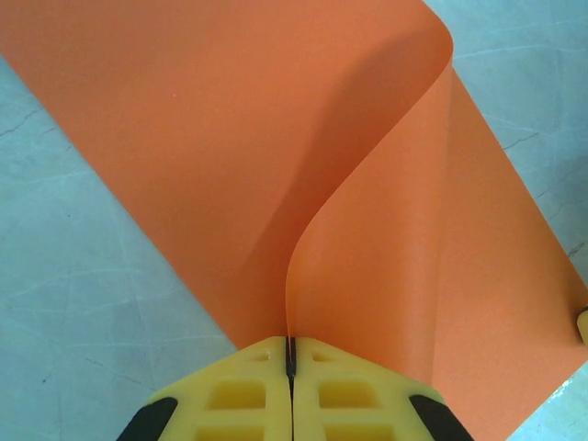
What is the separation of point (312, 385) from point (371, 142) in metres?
0.063

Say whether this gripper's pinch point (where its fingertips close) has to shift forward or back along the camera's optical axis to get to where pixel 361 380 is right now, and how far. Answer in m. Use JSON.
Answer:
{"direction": "back", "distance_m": 0.023}

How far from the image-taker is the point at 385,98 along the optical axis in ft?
0.324

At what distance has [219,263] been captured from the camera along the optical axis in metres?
0.092

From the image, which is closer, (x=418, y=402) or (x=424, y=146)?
(x=418, y=402)

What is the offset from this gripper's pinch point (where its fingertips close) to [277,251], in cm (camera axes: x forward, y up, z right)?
(0.2, 2.7, -0.4)

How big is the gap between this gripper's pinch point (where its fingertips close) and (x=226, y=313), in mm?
20

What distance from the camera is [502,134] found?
0.349 ft

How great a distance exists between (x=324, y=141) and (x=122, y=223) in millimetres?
55

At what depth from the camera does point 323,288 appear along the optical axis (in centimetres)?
9.8

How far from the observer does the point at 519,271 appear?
109 mm

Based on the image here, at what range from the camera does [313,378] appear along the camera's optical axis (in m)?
0.069

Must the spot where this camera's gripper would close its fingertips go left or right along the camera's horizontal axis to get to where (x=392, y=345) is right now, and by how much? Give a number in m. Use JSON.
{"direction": "right", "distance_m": 0.028}

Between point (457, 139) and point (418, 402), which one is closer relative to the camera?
point (418, 402)

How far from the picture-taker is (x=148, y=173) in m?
0.088

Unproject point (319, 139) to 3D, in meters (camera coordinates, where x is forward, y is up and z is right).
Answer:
(0.096, 0.022, 0.008)

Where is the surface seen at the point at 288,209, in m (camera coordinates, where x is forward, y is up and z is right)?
(0.095, 0.003, 0.000)

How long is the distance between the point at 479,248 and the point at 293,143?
0.207 feet

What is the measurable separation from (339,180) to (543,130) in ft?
0.221

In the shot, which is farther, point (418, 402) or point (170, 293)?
point (170, 293)

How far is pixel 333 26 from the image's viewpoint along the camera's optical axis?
0.095 meters

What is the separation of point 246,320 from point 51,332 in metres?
0.047

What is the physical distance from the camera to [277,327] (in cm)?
9.6

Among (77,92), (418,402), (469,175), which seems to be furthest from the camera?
(469,175)

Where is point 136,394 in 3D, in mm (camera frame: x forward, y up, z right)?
(90, -43, -38)

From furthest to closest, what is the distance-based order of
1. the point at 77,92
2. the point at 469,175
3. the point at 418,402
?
1. the point at 469,175
2. the point at 77,92
3. the point at 418,402

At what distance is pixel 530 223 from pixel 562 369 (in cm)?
4.9
